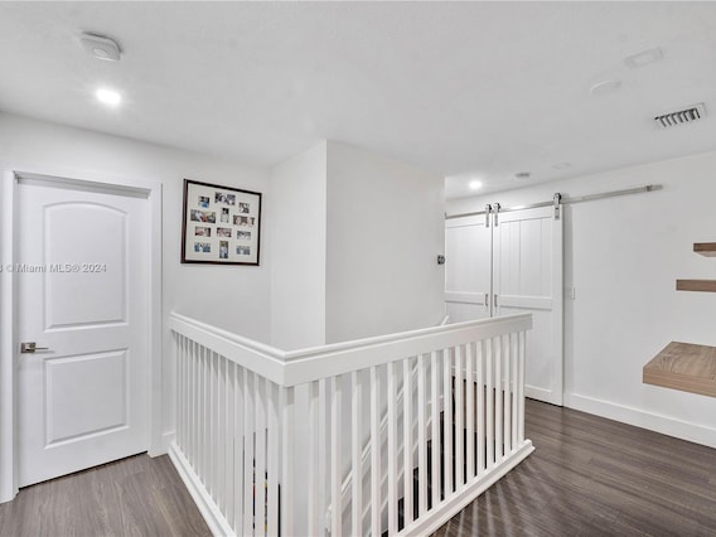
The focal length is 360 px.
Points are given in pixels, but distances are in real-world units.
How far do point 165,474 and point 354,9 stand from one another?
282 centimetres

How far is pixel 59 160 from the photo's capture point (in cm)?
225

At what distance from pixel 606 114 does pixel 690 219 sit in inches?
59.5

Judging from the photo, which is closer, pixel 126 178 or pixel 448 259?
pixel 126 178

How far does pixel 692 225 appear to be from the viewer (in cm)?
297

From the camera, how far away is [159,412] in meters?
2.59

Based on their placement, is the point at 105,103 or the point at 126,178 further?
the point at 126,178

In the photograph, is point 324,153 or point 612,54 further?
point 324,153

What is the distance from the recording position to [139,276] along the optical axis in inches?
102

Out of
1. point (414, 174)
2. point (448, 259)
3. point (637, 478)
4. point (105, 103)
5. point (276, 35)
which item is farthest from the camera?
point (448, 259)

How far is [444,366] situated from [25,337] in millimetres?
2538

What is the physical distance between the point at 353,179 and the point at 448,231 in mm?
2250

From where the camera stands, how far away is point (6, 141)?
2.08m

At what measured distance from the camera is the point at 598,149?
2832 millimetres

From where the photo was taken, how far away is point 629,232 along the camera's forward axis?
3286mm

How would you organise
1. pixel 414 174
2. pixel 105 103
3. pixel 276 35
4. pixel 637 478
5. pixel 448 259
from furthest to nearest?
pixel 448 259
pixel 414 174
pixel 637 478
pixel 105 103
pixel 276 35

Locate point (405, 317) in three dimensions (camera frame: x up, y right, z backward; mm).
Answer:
(-418, 402, -3111)

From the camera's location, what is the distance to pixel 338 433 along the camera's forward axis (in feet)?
4.85

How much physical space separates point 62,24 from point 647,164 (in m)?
4.09

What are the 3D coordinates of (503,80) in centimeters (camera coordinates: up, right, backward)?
(94, 72, -182)

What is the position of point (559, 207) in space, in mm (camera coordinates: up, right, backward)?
(611, 2001, -3653)

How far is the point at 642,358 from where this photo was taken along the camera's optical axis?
3218mm

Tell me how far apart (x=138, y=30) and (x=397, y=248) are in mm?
2191
